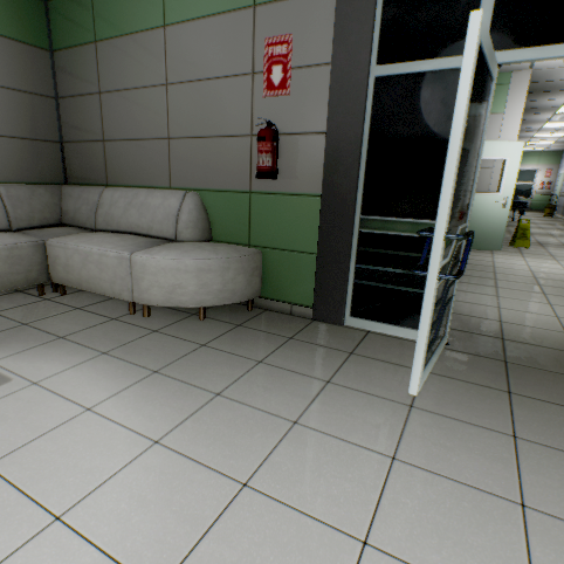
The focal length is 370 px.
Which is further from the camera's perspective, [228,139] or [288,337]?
[228,139]

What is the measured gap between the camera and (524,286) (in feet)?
16.9

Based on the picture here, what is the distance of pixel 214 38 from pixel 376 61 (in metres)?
1.50

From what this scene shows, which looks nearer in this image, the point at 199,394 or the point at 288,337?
the point at 199,394

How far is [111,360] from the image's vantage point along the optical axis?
8.16 feet

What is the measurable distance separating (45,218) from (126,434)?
3.52m

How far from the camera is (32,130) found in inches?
166

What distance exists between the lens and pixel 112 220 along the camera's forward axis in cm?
402

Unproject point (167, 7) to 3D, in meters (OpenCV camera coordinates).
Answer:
(-1.08, -2.57, 3.54)

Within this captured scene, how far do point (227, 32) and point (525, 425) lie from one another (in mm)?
3672

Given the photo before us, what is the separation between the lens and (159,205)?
3.77m

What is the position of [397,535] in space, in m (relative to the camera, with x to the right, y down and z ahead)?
(0.41, 0.92, 1.36)

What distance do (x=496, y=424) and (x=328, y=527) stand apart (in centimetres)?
122

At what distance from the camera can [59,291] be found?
3914 mm

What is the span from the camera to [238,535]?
4.27 ft

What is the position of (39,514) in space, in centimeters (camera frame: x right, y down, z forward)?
(-91, 87, 131)

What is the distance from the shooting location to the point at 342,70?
9.69ft

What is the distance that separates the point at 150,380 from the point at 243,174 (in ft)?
6.93

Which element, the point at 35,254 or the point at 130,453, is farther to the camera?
the point at 35,254

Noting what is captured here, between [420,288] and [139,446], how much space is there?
2361 mm

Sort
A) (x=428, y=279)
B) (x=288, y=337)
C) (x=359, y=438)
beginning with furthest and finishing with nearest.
(x=288, y=337)
(x=428, y=279)
(x=359, y=438)

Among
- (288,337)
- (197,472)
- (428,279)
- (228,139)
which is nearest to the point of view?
(197,472)

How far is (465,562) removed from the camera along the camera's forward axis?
4.20 feet
